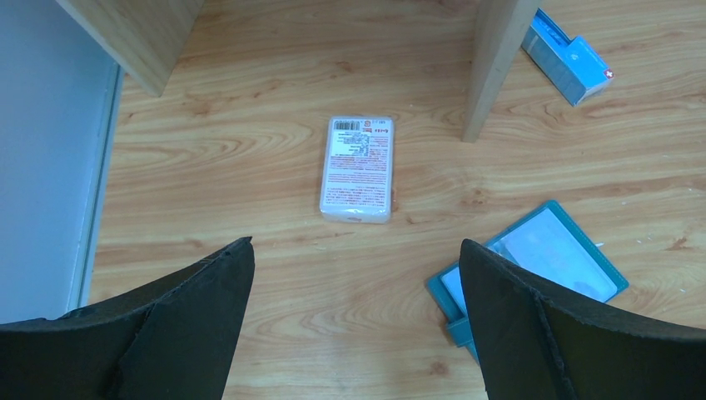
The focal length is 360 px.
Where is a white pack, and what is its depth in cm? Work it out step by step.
Position in the image: (356, 185)
Endpoints: (355, 221), (358, 116)
Size in pixels = √((358 - 355)² + (221 - 116)²) = 105 px
Real size ≈ 11.3 cm
Depth = focal length × real size / size in pixels = 360 × 11.3 / 105 = 38.7 cm
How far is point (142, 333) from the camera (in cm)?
7.2
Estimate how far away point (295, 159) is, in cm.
40.4
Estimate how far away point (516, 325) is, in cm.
9.6
